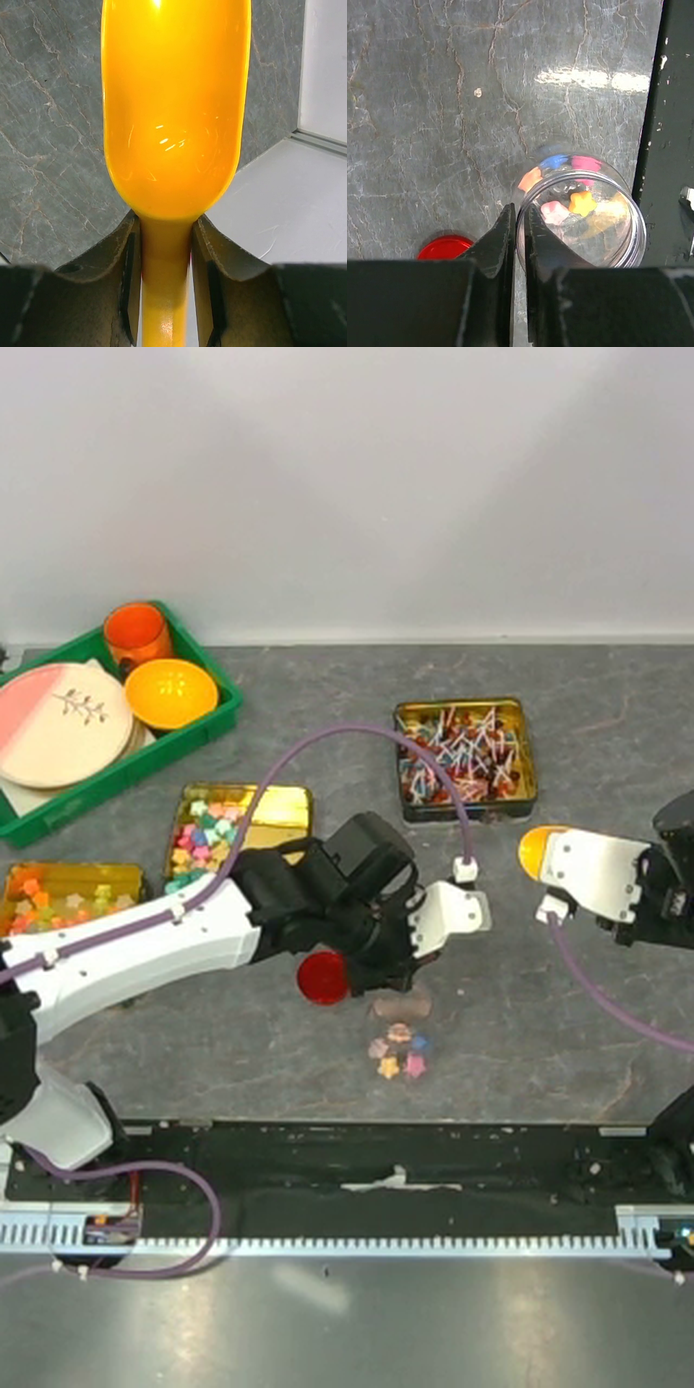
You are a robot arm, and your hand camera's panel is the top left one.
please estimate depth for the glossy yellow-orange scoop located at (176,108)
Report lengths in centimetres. The z-distance from the camera to the glossy yellow-orange scoop located at (176,108) is 10.6 centimetres.
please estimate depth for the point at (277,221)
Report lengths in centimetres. The z-distance from the camera to the point at (277,221) is 58.4 centimetres.
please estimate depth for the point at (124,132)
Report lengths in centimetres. The z-distance from the camera to the point at (124,132) is 11.0 centimetres.
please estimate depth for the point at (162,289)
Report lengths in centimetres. The z-distance from the camera to the point at (162,289) is 12.9 centimetres.
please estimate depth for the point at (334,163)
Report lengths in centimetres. The z-distance from the camera to the point at (334,163) is 68.0 centimetres.
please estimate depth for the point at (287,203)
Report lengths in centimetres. The z-distance from the camera to the point at (287,203) is 61.6 centimetres.
